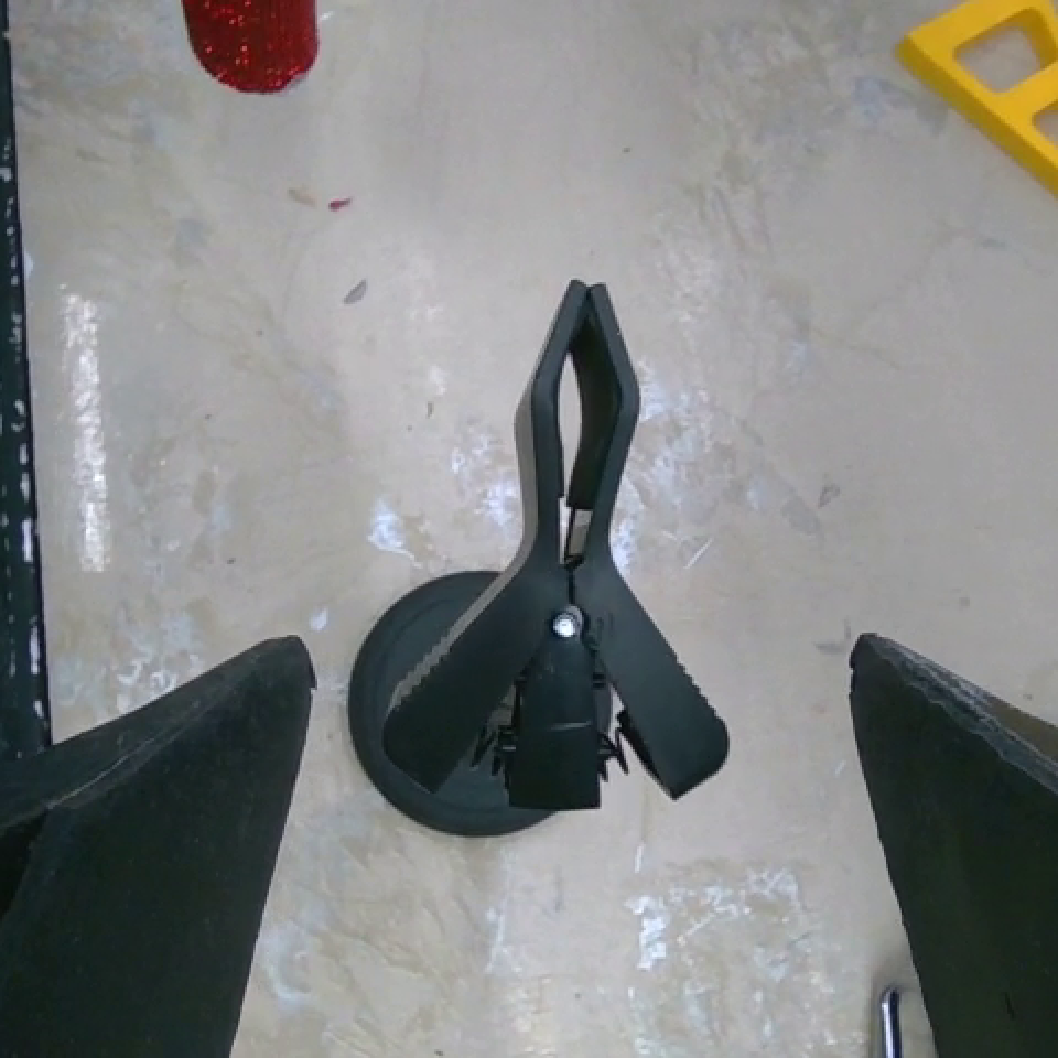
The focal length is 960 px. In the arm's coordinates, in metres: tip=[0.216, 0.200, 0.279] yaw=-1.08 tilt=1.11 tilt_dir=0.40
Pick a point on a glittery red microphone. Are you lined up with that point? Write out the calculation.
Glittery red microphone: at (267, 49)
Where the gripper would land if it went straight down: (574, 711)
Error right in the image ~ -0.078 m
Error up in the image ~ 0.203 m
Image right, in the arm's axes = (cos(yaw), sin(yaw)) = (cos(-1.08), sin(-1.08)) = (0.471, -0.882)
Image up, in the arm's axes = (-sin(yaw), cos(yaw)) = (0.882, 0.471)
Move = error right * image right + error up * image up = -0.078 * (0.471, -0.882) + 0.203 * (0.882, 0.471) = (0.142, 0.164) m
New position = tip + move = (0.216, 0.200) + (0.142, 0.164) = (0.358, 0.364) m
Length of the move = sqrt(0.142**2 + 0.164**2) = 0.217 m
Lined up (within 0.02 m)? 0.217 >= 0.02, so no
